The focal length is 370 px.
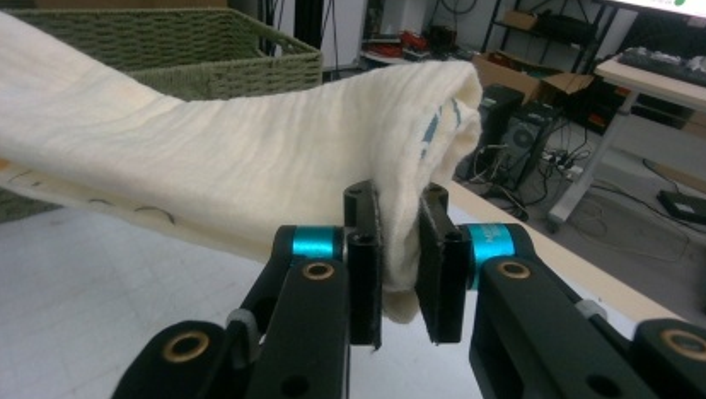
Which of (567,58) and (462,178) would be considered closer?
(462,178)

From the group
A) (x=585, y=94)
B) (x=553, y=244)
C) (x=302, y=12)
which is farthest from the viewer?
(x=585, y=94)

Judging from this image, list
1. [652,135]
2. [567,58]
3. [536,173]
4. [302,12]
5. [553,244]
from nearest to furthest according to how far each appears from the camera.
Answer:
[553,244], [302,12], [652,135], [536,173], [567,58]

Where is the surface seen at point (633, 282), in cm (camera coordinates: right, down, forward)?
(104.1, 30.7, 136.2)

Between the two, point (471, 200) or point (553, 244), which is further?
point (471, 200)

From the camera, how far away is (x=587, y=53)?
2.541 m

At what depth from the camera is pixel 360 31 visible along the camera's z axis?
239.9cm

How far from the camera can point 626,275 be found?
1384mm

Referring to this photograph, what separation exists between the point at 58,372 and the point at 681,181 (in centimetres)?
268.3

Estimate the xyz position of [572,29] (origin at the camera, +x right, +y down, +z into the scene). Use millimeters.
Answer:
(1474, -1142, 2467)

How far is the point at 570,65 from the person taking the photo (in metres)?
2.833

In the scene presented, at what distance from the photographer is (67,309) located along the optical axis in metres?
0.273

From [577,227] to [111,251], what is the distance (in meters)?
1.725

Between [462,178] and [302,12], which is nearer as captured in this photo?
[302,12]

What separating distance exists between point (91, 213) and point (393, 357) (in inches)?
12.28

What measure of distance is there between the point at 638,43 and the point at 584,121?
0.556m

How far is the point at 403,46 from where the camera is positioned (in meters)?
2.879

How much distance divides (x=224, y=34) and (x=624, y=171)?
2293 mm

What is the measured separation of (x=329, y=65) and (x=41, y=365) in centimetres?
243.3

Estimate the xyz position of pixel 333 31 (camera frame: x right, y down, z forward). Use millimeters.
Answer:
(-121, -1042, 2292)

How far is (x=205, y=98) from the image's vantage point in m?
0.399

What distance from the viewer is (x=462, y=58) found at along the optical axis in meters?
3.088

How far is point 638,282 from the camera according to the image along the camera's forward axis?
1365 mm
